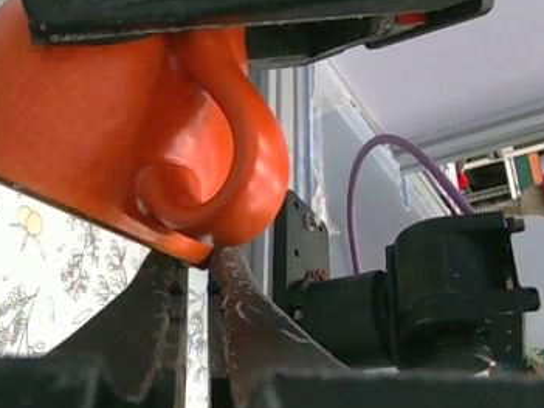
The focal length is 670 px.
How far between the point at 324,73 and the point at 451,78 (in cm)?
15.4

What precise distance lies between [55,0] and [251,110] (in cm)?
3.8

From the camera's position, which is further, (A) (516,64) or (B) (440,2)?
(A) (516,64)

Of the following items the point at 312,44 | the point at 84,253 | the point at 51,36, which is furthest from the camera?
the point at 84,253

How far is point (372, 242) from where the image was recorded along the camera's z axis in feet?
2.131

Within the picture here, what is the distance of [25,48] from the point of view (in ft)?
0.355

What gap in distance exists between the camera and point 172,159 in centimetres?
11.8

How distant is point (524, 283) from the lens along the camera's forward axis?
37.3 centimetres

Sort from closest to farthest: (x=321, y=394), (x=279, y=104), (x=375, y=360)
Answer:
(x=321, y=394)
(x=375, y=360)
(x=279, y=104)

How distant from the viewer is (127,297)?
103 mm

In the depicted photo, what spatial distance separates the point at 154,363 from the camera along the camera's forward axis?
7.8 centimetres

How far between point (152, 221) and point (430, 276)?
0.292 metres

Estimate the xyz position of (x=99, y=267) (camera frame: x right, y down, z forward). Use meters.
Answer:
(-0.083, 0.030, 0.317)

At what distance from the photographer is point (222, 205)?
11.2 cm

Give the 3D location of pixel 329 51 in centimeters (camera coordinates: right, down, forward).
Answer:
(1.5, -4.1, 18.0)

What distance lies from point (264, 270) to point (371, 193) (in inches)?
10.03

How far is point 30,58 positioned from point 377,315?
1.090ft

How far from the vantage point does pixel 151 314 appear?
9.5 centimetres

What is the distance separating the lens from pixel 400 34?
0.540 feet

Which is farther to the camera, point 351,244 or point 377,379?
point 351,244

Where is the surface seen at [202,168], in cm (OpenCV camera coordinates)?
(-1.3, -0.7, 12.1)

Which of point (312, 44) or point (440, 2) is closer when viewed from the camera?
point (440, 2)

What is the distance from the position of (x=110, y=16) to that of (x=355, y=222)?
20.86 inches
